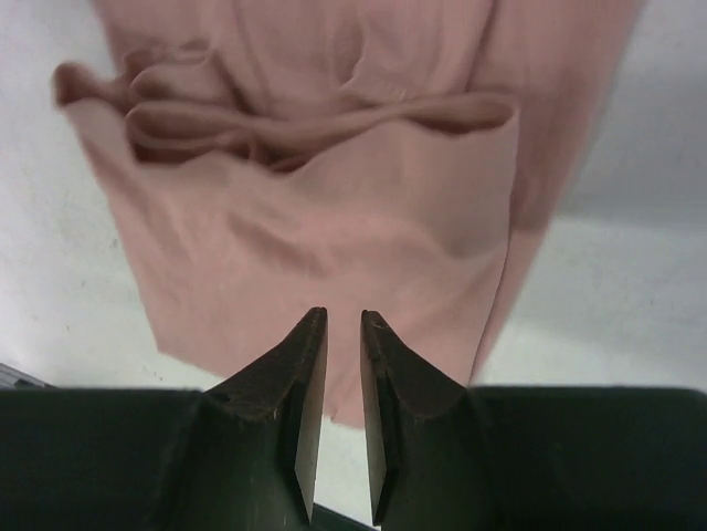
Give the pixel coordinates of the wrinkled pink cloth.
column 333, row 221
